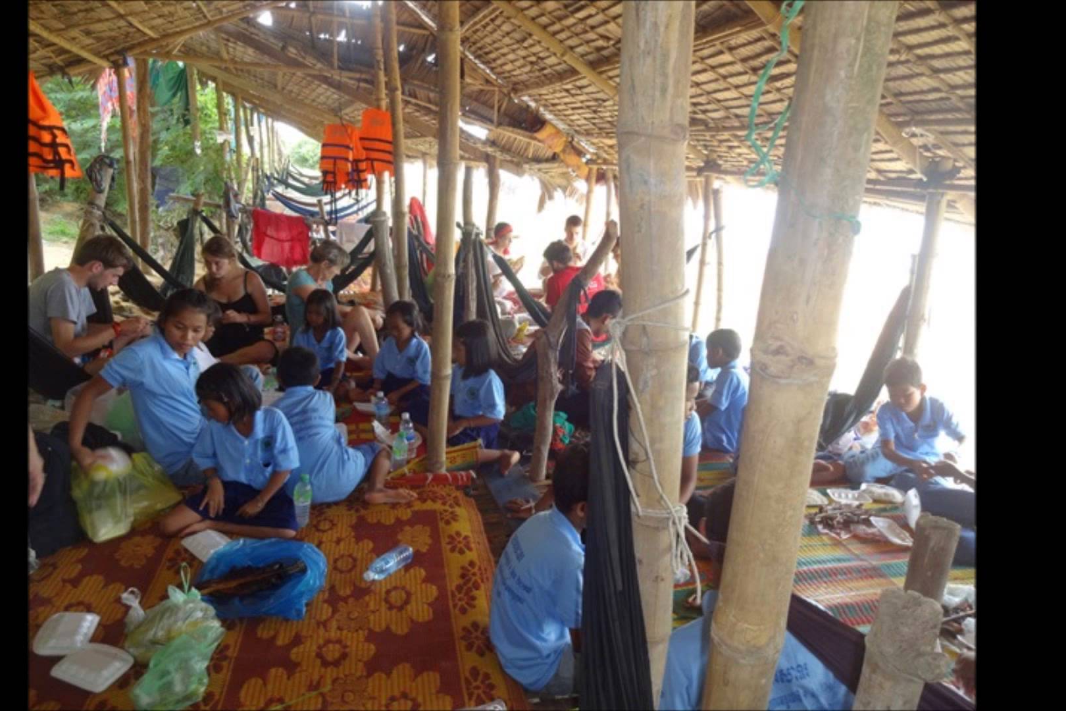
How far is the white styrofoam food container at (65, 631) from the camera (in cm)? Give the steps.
Opposite edges: (32, 650), (100, 617)
Physical span ≈ 24.3 cm
Span in the image = √((100 − 32)² + (650 − 617)²) = 76 px
Focal length ≈ 600 px
Distance from the camera = focal length × physical span / span in the image = 600 × 24.3 / 76 = 191.8 cm
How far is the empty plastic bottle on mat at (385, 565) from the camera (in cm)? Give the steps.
Opposite edges: (363, 578), (413, 548)
Physical span ≈ 23.4 cm
Span in the image = √((413 − 363)² + (578 − 548)²) = 58 px
Distance from the camera = focal length × physical span / span in the image = 600 × 23.4 / 58 = 242.1 cm
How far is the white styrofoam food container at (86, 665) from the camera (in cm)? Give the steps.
Opposite edges: (51, 668), (131, 667)
Physical span ≈ 24.2 cm
Span in the image = √((131 − 51)² + (668 − 667)²) = 80 px
Distance from the camera = focal length × physical span / span in the image = 600 × 24.2 / 80 = 181.5 cm
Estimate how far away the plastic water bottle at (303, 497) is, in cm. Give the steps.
Opposite edges: (302, 473), (302, 529)
Physical span ≈ 25.2 cm
Span in the image = 529 − 473 = 56 px
Distance from the camera = focal length × physical span / span in the image = 600 × 25.2 / 56 = 270.0 cm
